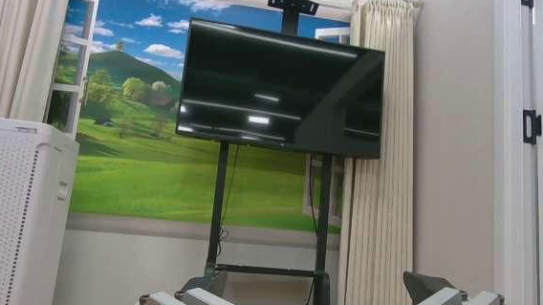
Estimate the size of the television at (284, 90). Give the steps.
Physical span ≈ 96.3 cm
Edge pixels: (182, 77), (381, 104)
Apparent span = √((381 − 182)² + (104 − 77)²) = 201 px
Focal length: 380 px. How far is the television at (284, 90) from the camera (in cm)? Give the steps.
Depth = focal length × physical span ÷ apparent span = 380 × 96.3 ÷ 201 = 182.1 cm
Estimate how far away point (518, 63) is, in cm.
139.7
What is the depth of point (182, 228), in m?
1.88
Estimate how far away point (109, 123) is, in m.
1.89
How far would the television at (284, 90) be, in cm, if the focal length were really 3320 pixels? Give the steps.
Depth = focal length × physical span ÷ apparent span = 3320 × 96.3 ÷ 201 = 1590.6 cm
